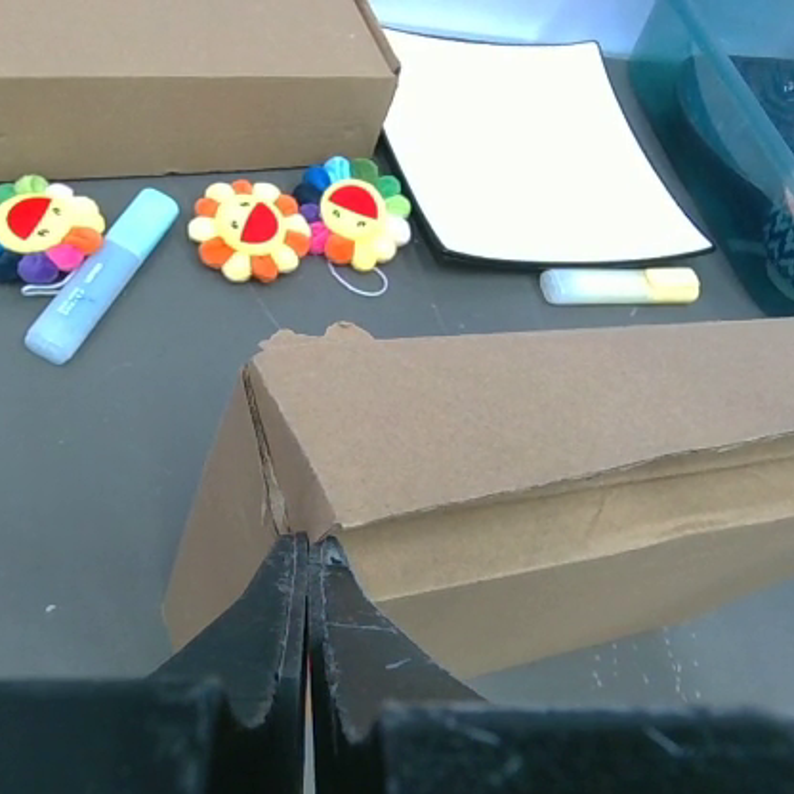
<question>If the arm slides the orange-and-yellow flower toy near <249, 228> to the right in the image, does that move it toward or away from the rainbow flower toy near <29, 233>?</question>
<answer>away from</answer>
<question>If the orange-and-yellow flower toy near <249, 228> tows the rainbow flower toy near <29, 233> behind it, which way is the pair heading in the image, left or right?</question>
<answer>right</answer>
